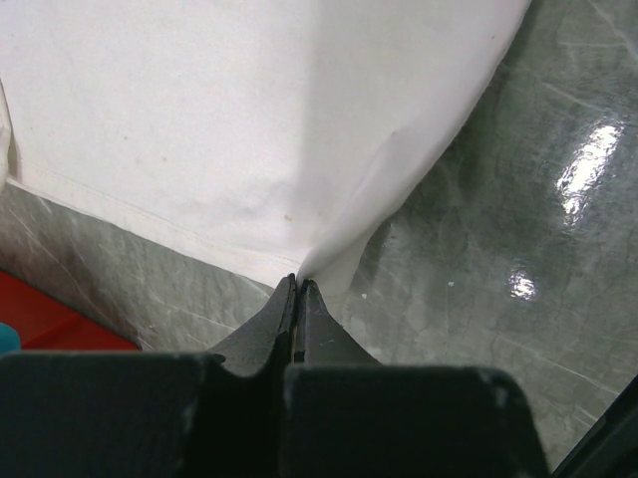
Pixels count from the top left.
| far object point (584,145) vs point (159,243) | Point (159,243). |
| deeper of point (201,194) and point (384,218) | Point (201,194). |
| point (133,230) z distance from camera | 25.6 centimetres. |
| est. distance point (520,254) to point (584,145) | 4.7 centimetres. |
